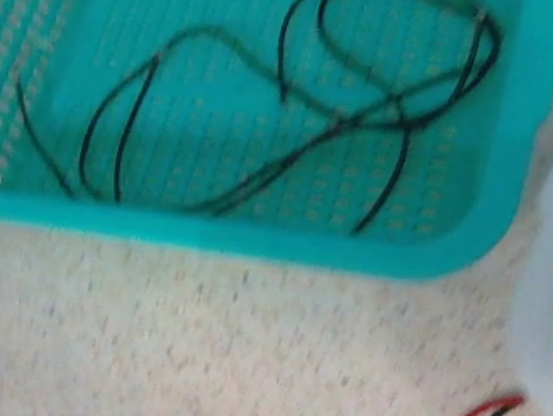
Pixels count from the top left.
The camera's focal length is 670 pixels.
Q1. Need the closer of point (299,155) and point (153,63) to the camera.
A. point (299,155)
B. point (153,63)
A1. A

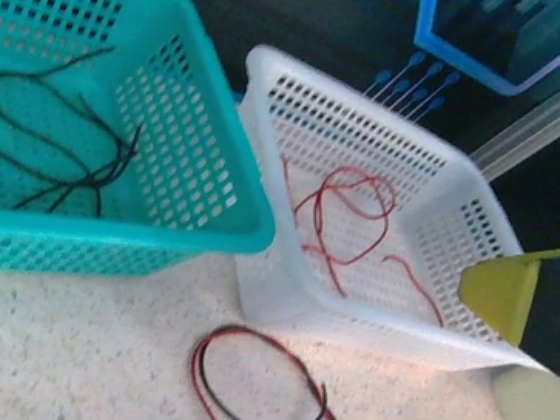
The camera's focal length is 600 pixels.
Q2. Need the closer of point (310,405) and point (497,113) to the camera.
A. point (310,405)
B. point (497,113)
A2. A

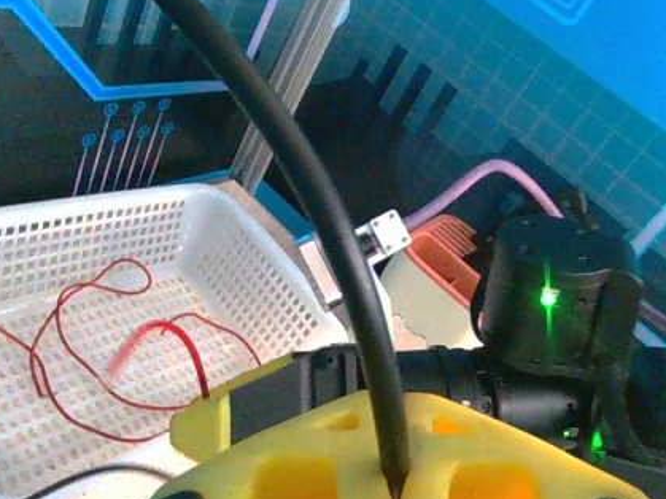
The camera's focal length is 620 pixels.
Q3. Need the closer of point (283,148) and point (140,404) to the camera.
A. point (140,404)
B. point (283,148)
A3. B

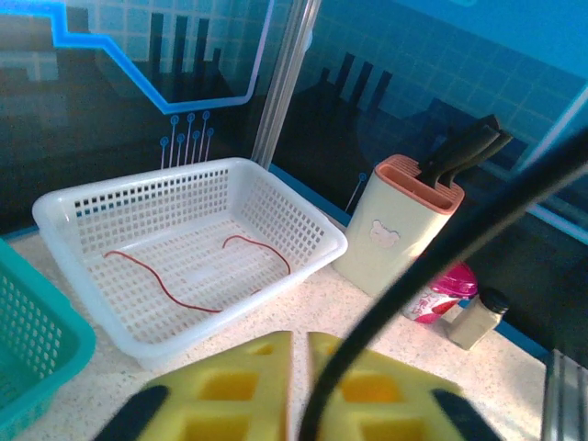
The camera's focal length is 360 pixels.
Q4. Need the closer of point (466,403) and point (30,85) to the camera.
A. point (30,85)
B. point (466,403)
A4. B

